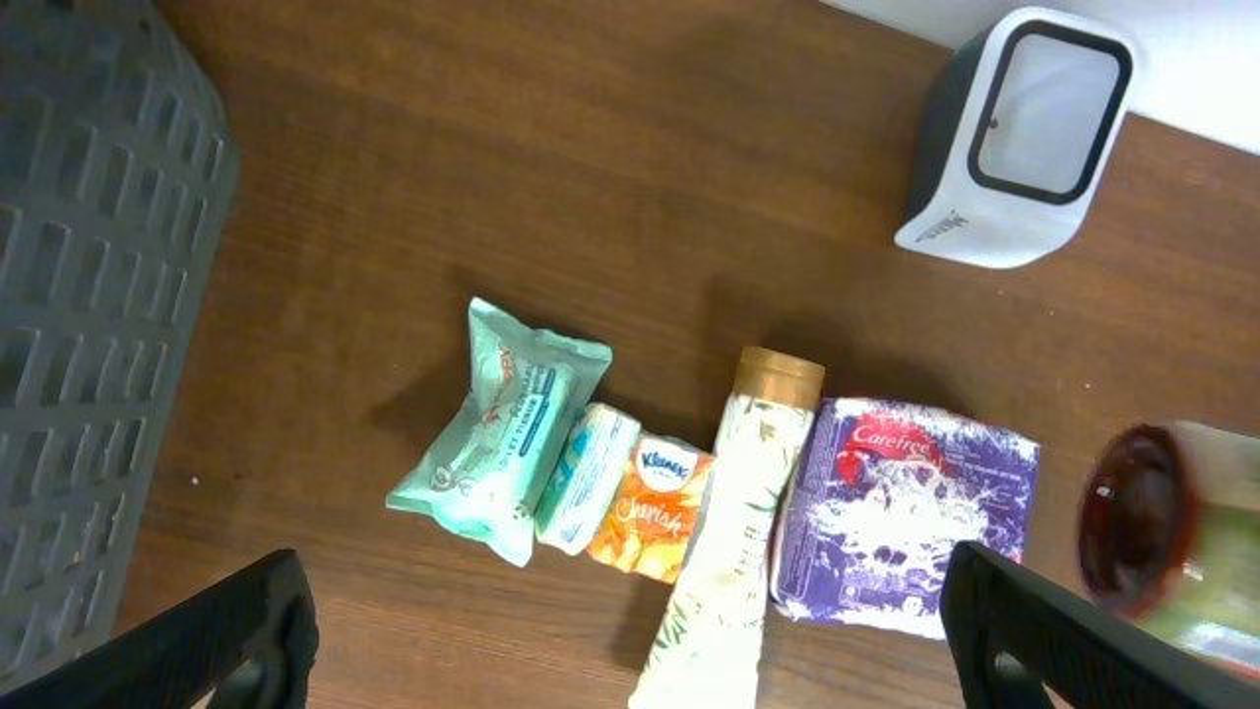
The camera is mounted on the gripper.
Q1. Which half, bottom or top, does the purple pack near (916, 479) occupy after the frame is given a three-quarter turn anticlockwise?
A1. Bottom

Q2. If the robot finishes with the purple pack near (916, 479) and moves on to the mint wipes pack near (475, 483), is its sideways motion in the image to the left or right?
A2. Left

